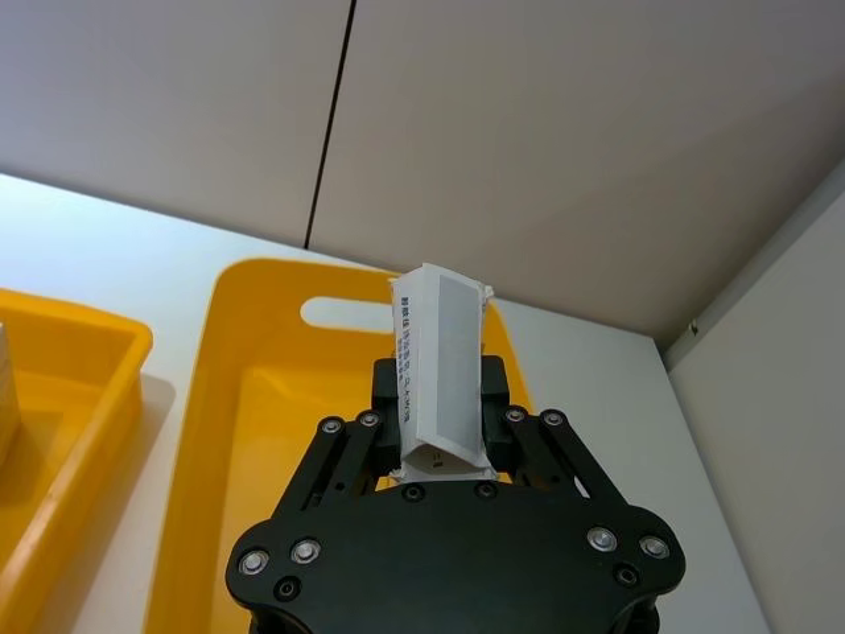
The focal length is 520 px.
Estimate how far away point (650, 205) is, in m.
0.474
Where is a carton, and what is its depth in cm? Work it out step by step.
Pixel: (442, 358)
Edge pixels: (396, 373), (481, 373)
Size in the image = 481 − 396 = 85 px
Real size ≈ 2.6 cm
Depth = focal length × real size / size in the image = 520 × 2.6 / 85 = 15.9 cm
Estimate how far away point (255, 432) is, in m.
0.375
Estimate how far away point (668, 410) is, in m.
0.572
